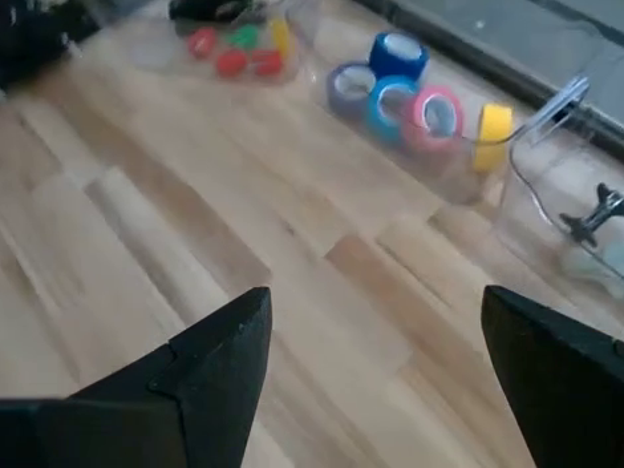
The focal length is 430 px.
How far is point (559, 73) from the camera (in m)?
0.472
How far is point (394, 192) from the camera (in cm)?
43.2
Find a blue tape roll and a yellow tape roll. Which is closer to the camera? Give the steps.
Blue tape roll: pixel (397, 55), depth ~ 45.5 cm
Yellow tape roll: pixel (495, 120), depth ~ 38.2 cm
Depths: 38.2 < 45.5
Closer: yellow tape roll
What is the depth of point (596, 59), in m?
0.483
